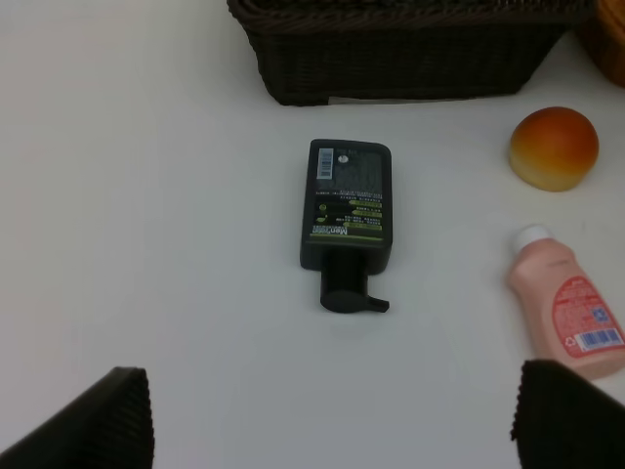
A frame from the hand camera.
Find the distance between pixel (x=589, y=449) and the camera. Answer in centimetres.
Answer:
about 9.4 cm
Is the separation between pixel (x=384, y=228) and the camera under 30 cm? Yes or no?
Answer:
no
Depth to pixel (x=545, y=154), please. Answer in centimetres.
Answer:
about 46.4 cm
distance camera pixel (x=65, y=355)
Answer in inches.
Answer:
about 15.0 in
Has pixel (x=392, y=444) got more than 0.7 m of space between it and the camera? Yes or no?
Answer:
no
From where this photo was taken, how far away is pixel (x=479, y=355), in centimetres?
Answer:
about 40.0 cm
